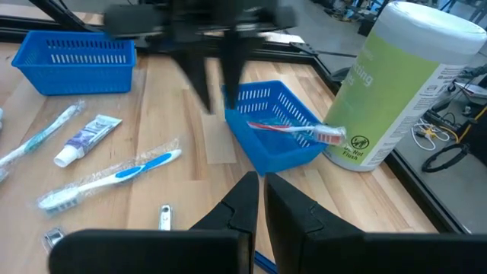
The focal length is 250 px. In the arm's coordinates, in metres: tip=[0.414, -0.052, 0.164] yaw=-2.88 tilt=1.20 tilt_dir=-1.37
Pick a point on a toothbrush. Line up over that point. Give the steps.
Toothbrush: pixel (63, 199)
Where the gripper would land: below the image
Error right in the image ≈ -0.168 m
Error up in the image ≈ 0.074 m
Image right, in the arm's axes = (cos(yaw), sin(yaw)) = (cos(-2.88), sin(-2.88)) = (-0.966, -0.259)
Image up, in the arm's axes = (-sin(yaw), cos(yaw)) = (0.259, -0.966)
Move = error right × image right + error up × image up = -0.168 × (-0.966, -0.259) + 0.074 × (0.259, -0.966) = (0.181, -0.028) m
Target = tip + move = (0.414, -0.052) + (0.181, -0.028) = (0.595, -0.080) m
Length of the move = √(0.181² + (-0.028)²) = 0.183 m
Lined up before the move (within 0.02 m)? 0.183 ≥ 0.02, so no
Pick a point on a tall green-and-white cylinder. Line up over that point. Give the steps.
Tall green-and-white cylinder: pixel (423, 43)
Where the gripper would land: below the image
Error right in the image ≈ 0.170 m
Error up in the image ≈ 0.179 m
Image right, in the arm's axes = (cos(yaw), sin(yaw)) = (cos(-2.88), sin(-2.88)) = (-0.966, -0.259)
Image up, in the arm's axes = (-sin(yaw), cos(yaw)) = (0.259, -0.966)
Move = error right × image right + error up × image up = 0.170 × (-0.966, -0.259) + 0.179 × (0.259, -0.966) = (-0.118, -0.217) m
Target = tip + move = (0.414, -0.052) + (-0.118, -0.217) = (0.296, -0.269) m
Length of the move = √((-0.118)² + (-0.217)²) = 0.247 m
Lined up before the move (within 0.02 m)? 0.247 ≥ 0.02, so no
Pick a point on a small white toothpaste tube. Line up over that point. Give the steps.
Small white toothpaste tube: pixel (78, 145)
Where the gripper would land: below the image
Error right in the image ≈ -0.185 m
Error up in the image ≈ 0.144 m
Image right, in the arm's axes = (cos(yaw), sin(yaw)) = (cos(-2.88), sin(-2.88)) = (-0.966, -0.259)
Image up, in the arm's axes = (-sin(yaw), cos(yaw)) = (0.259, -0.966)
Move = error right × image right + error up × image up = -0.185 × (-0.966, -0.259) + 0.144 × (0.259, -0.966) = (0.216, -0.091) m
Target = tip + move = (0.414, -0.052) + (0.216, -0.091) = (0.630, -0.143) m
Length of the move = √(0.216² + (-0.091)²) = 0.234 m
Lined up before the move (within 0.02 m)? 0.234 ≥ 0.02, so no
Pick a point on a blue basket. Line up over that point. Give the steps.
Blue basket: pixel (290, 155)
Where the gripper would land: below the image
Error right in the image ≈ 0.070 m
Error up in the image ≈ 0.140 m
Image right, in the arm's axes = (cos(yaw), sin(yaw)) = (cos(-2.88), sin(-2.88)) = (-0.966, -0.259)
Image up, in the arm's axes = (-sin(yaw), cos(yaw)) = (0.259, -0.966)
Move = error right × image right + error up × image up = 0.070 × (-0.966, -0.259) + 0.140 × (0.259, -0.966) = (-0.031, -0.153) m
Target = tip + move = (0.414, -0.052) + (-0.031, -0.153) = (0.383, -0.205) m
Length of the move = √((-0.031)² + (-0.153)²) = 0.156 m
Lined up before the move (within 0.02 m)? 0.156 ≥ 0.02, so no
